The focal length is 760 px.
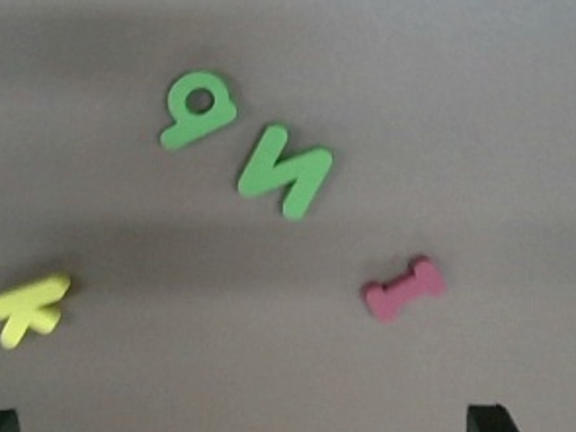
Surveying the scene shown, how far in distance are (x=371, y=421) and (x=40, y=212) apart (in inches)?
6.78

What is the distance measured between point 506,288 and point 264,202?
0.112 m

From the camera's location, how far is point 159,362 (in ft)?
1.105

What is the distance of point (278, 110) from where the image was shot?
0.304 m

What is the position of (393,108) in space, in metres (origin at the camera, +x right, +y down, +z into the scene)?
(0.043, -0.044, 0.305)

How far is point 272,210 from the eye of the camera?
31.7 cm

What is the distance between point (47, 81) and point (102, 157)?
0.037m

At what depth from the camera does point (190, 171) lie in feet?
1.020

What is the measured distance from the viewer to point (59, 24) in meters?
0.291

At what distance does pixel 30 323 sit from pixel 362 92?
0.551 ft

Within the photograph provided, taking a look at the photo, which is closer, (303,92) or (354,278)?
(303,92)

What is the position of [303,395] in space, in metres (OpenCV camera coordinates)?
(0.007, 0.079, 0.344)

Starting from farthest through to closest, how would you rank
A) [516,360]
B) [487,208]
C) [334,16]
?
[516,360], [487,208], [334,16]

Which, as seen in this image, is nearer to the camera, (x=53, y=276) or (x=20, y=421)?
(x=53, y=276)

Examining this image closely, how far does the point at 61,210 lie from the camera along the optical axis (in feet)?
1.032

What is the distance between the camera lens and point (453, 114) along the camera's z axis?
0.306 meters

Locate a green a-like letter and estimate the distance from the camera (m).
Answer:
(200, 106), 0.302 m

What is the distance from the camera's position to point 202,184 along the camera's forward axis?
1.026 feet
